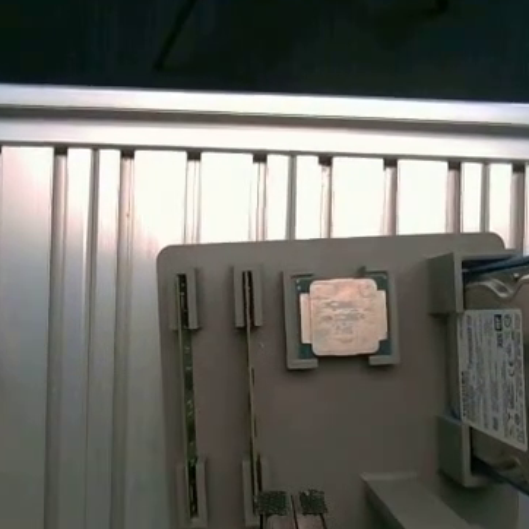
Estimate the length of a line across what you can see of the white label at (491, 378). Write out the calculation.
Physical size ≈ 6.1 cm
Endpoints: (488, 311), (494, 438)
Apparent size = sqrt((494 - 488)^2 + (438 - 311)^2) = 127 px
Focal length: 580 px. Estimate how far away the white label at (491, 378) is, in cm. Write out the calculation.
Distance from the camera = focal length * physical size / apparent size = 580 * 6.1 / 127 = 27.9 cm
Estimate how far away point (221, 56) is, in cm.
113.5
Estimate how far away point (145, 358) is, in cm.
34.4
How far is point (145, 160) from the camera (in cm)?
34.8
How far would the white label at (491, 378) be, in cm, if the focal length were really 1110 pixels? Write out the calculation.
Distance from the camera = focal length * physical size / apparent size = 1110 * 6.1 / 127 = 53.3 cm
